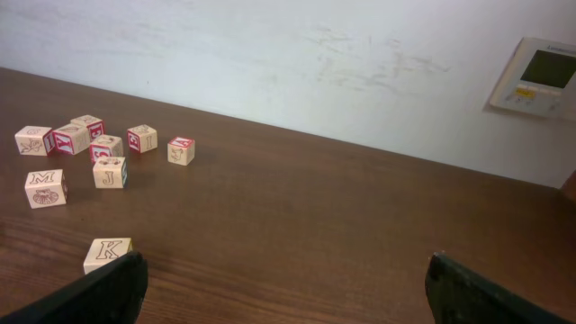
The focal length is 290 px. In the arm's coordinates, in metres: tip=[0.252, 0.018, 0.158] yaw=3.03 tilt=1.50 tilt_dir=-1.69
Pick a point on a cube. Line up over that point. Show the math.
Cube: pixel (34, 138)
Where the gripper would land: below the image
Gap right in the image ≈ -0.314 m
Gap up in the image ≈ 0.279 m
Image right, in the arm's axes = (cos(yaw), sin(yaw)) = (cos(3.03), sin(3.03)) = (-0.994, 0.111)
Image up, in the arm's axes = (-sin(yaw), cos(yaw)) = (-0.111, -0.994)
Move = gap right × image right + gap up × image up = -0.314 × (-0.994, 0.111) + 0.279 × (-0.111, -0.994) = (0.281, -0.312) m
Goal = tip + move = (0.252, 0.018) + (0.281, -0.312) = (0.533, -0.294) m
Length of the move = √(0.281² + (-0.312)²) = 0.420 m
Lined up before the move (within 0.02 m)? 0.420 ≥ 0.02, so no
